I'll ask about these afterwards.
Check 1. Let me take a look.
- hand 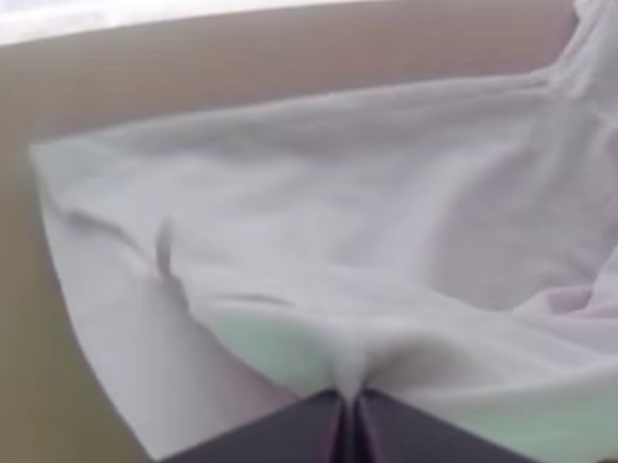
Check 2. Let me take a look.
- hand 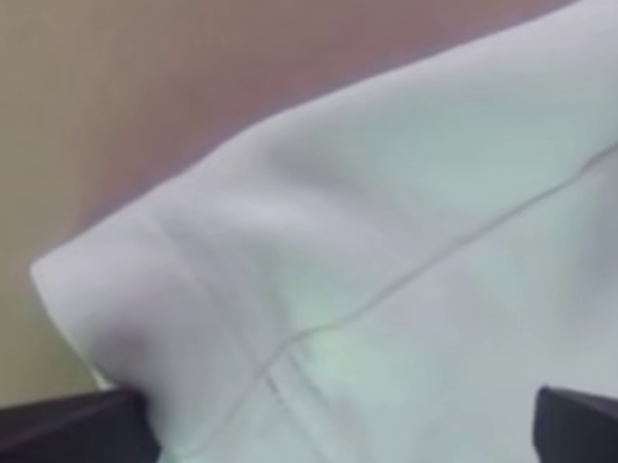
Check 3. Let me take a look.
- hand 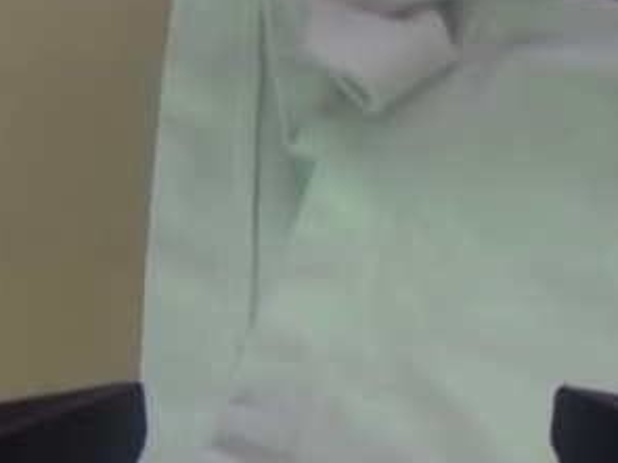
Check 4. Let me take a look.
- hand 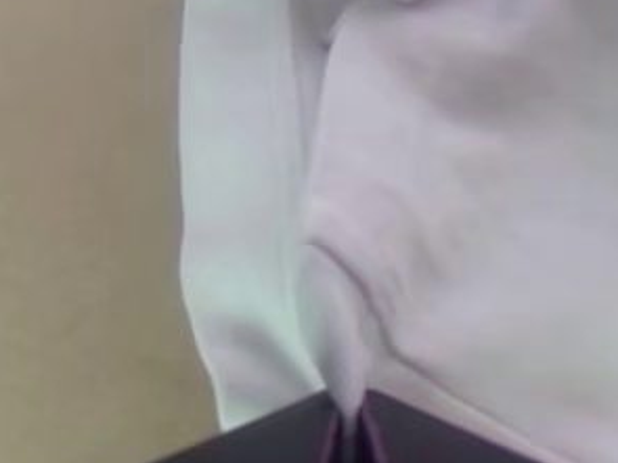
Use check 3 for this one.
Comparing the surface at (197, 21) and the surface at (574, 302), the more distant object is the surface at (197, 21).
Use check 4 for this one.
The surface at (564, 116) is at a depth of 6.9 inches.
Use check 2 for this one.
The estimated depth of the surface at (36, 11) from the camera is 4.6 inches.
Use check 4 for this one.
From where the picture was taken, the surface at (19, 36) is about 7.4 inches away.
